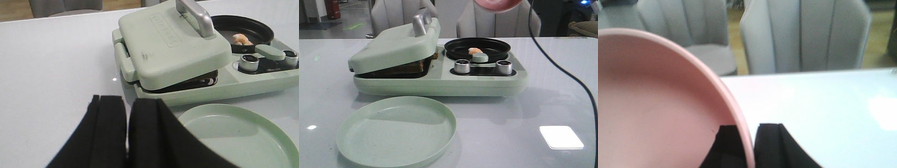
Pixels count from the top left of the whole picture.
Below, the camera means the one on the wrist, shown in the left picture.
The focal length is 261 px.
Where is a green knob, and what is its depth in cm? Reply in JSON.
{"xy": [265, 50], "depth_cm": 48.1}
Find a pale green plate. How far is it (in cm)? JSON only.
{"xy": [237, 143], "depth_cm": 41.5}
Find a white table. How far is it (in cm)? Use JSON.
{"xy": [30, 76], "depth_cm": 59.6}
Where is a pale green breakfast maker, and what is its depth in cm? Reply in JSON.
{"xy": [200, 62], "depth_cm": 42.5}
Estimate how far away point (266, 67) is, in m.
0.497
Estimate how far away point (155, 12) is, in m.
0.590
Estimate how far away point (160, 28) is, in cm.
52.5
